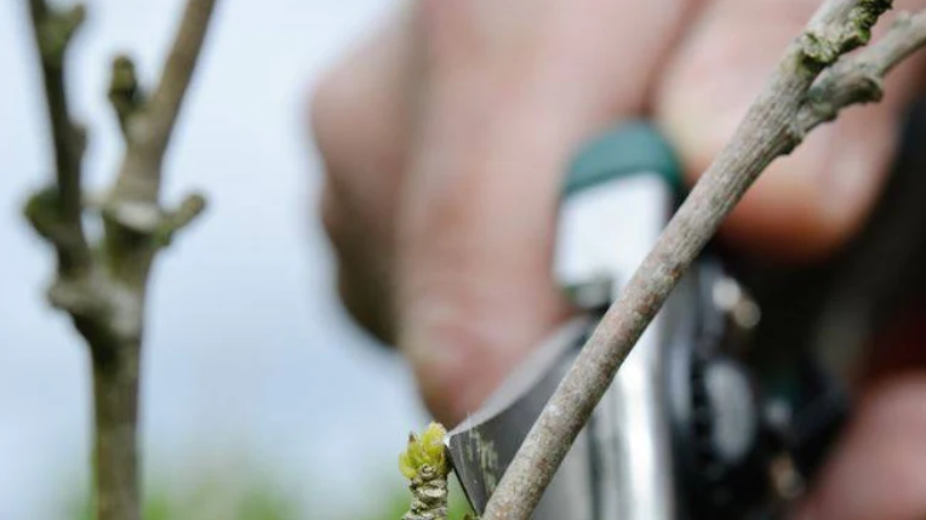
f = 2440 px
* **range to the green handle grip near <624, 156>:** 37.5 centimetres
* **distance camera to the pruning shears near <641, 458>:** 31.7 centimetres
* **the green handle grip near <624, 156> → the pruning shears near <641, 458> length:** 7.3 centimetres
